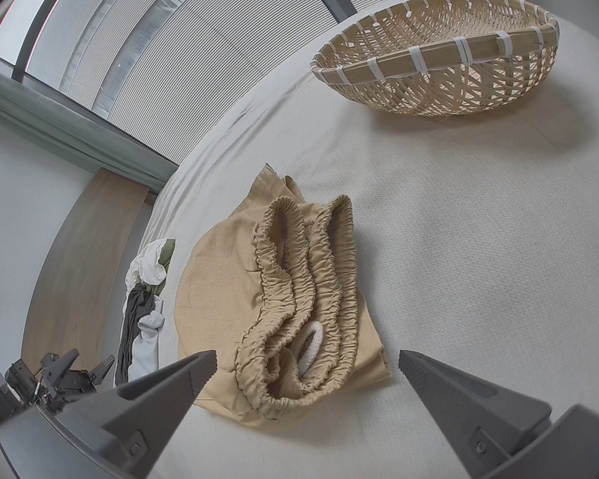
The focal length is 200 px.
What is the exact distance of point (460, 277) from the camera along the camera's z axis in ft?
0.30

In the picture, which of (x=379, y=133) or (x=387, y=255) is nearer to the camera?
(x=387, y=255)

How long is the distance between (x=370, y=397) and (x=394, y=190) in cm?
15.0

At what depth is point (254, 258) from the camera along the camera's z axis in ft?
0.52

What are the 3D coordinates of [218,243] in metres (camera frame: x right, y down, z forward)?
(-0.090, 0.004, 0.210)

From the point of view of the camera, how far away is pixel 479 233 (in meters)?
0.09

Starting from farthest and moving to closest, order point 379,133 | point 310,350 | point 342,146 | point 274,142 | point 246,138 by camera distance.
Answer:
point 246,138 → point 274,142 → point 342,146 → point 379,133 → point 310,350

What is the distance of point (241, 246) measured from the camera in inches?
7.06

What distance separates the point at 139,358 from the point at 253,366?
482mm

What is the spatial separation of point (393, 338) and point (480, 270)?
67 millimetres

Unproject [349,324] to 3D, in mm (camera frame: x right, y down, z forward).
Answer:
(30, 51, 109)

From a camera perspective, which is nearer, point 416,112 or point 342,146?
point 416,112

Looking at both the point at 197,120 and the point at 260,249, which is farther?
the point at 197,120

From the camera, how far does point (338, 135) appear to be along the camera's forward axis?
0.710ft

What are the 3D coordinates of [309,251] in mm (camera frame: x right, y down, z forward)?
(6, 8, 130)

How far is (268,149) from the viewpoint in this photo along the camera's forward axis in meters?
0.32

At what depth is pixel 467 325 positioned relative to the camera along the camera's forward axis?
8.0 centimetres

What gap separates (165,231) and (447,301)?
0.75 meters

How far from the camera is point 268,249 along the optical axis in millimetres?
135

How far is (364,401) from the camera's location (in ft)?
0.32

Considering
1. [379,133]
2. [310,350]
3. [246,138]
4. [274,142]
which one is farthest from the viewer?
[246,138]

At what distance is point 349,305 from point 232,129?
25.32 inches
